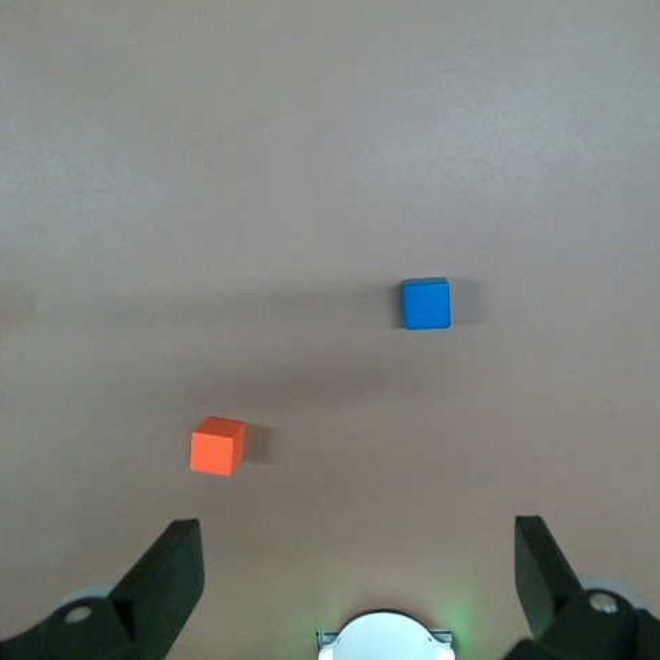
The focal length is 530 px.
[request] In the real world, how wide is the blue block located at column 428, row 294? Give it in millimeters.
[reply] About 50 mm, judging by the image.
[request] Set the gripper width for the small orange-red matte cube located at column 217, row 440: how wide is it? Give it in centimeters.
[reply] I'd estimate 6.0 cm.
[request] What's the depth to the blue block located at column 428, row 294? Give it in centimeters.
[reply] 57.1 cm or so.
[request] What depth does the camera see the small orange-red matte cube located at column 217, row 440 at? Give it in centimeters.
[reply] I'd say 62.1 cm.
